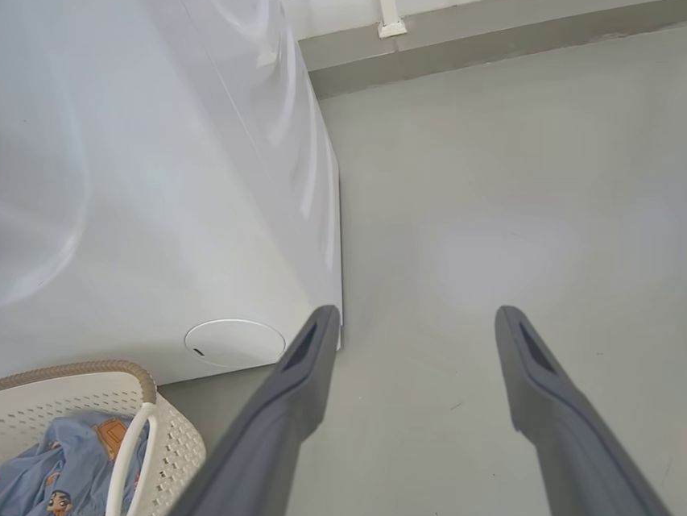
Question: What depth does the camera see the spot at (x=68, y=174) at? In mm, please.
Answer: The spot at (x=68, y=174) sits about 314 millimetres away.

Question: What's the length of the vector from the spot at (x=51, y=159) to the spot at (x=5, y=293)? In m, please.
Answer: They're about 0.175 metres apart.

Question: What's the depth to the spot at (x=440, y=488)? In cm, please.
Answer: Approximately 38.3 centimetres.

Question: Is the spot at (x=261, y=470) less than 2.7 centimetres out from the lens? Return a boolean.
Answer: False

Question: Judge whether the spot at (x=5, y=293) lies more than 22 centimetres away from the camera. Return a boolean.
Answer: True

